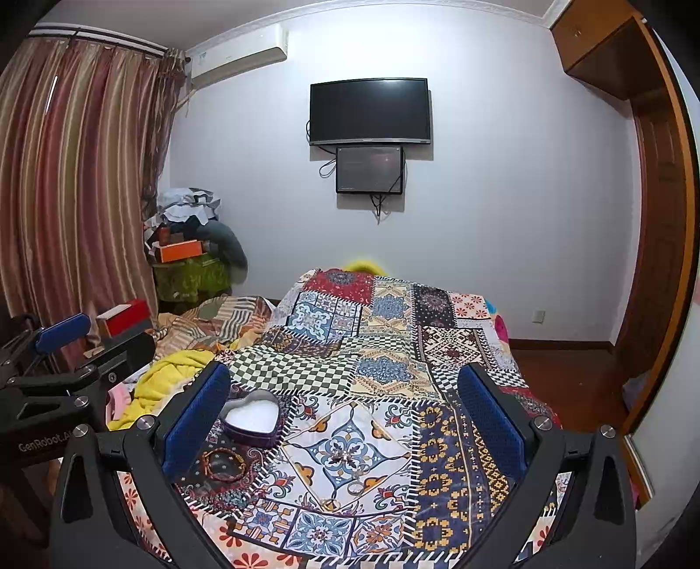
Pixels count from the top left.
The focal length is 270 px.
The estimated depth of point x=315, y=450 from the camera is 0.34 meters.
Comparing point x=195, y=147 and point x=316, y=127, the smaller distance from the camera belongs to point x=316, y=127.
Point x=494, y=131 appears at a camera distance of 1.24 meters.
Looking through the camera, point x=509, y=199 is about 1.35 meters away.
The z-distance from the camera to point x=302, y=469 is 0.31 meters.
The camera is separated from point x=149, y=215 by 1.74 meters.
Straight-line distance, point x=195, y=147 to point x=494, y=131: 2.17 meters.
